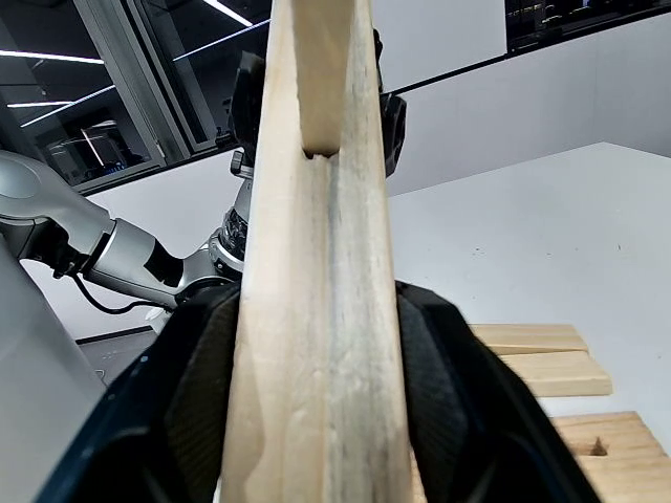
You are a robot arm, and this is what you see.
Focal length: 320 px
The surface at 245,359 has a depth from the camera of 3.1 in.
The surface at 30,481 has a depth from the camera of 8.4 in.
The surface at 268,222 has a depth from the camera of 3.6 in.
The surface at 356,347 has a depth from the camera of 3.1 in.
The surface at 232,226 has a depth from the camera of 13.4 in.
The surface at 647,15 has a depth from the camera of 42.0 in.
